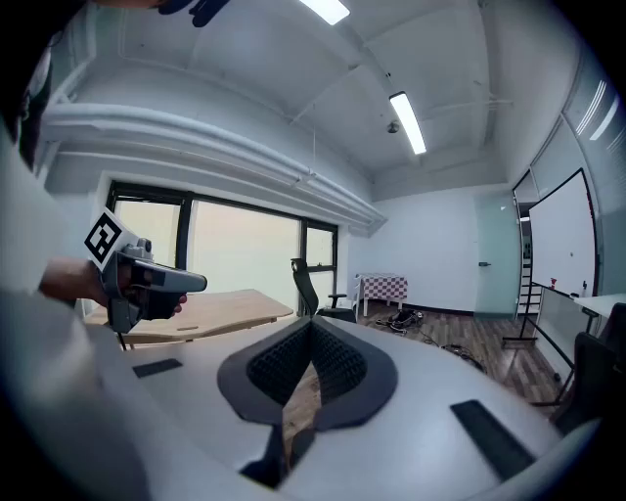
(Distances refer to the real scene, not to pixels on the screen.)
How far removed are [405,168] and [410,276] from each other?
8.006 feet

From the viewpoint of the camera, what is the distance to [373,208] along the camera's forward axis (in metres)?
2.581

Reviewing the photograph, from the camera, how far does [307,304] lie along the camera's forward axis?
144.3 cm

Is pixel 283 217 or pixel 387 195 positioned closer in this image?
pixel 283 217

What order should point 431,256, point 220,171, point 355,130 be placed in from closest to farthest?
1. point 220,171
2. point 355,130
3. point 431,256

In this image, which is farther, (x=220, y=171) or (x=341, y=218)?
(x=341, y=218)

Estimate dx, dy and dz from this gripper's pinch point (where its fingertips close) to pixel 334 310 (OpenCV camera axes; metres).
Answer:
(0.185, 0.544, 1.213)

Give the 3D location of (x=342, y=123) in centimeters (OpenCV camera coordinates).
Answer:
(46.1, -204.9, 201.5)

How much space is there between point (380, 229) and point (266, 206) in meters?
2.629

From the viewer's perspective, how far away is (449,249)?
222.8 centimetres

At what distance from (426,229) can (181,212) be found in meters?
3.865

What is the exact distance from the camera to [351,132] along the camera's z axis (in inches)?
86.26

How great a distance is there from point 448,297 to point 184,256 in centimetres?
406.4

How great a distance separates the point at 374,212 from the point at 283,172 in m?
2.016

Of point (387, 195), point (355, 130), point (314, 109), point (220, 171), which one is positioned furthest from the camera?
point (387, 195)

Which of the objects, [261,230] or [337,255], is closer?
[261,230]

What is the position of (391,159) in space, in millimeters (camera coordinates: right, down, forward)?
(1704, -1961, 2789)

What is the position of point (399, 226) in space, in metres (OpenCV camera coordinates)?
(1.861, -0.455, 2.985)

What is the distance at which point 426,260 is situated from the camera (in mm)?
2532

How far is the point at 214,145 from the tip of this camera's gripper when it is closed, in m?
1.345

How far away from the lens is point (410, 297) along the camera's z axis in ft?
8.881

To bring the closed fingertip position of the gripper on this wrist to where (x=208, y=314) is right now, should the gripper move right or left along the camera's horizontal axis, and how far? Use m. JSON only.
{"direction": "left", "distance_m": 0.682}

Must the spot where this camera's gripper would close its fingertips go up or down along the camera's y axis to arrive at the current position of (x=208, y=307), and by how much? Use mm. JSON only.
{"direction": "down", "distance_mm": 387}

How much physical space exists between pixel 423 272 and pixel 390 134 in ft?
8.889

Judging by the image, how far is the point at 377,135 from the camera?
2.191 m

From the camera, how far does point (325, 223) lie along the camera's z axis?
9.200ft

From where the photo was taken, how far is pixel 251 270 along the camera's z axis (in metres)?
1.857
